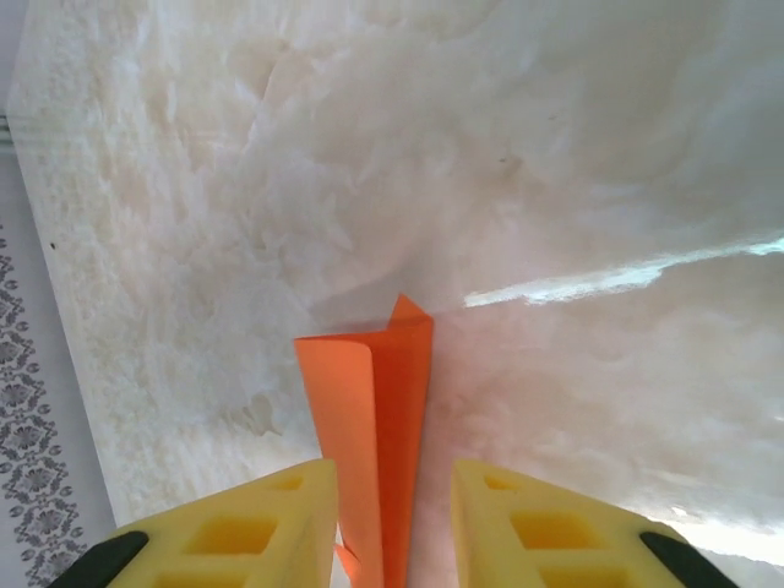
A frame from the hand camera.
Operator: What is the Euclidean distance from the gripper fingertips to the folded paper @ 374,392?
Robot: ~113 millimetres
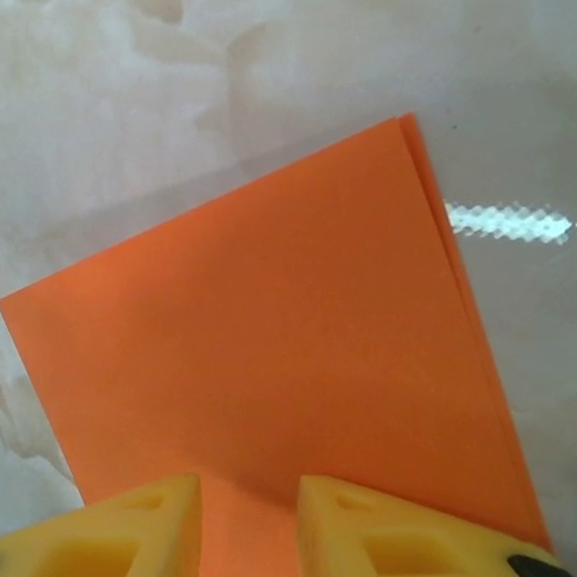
Operator: What is the Euclidean distance from the gripper fingertips to the paper @ 250,486?
Robot: ~5 millimetres
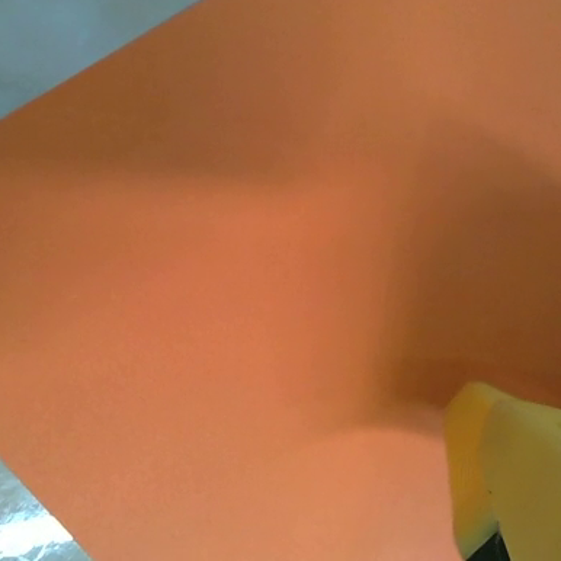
Operator: What is the Euclidean distance from the gripper fingertips to the sheet @ 262,227?
Robot: ~47 millimetres
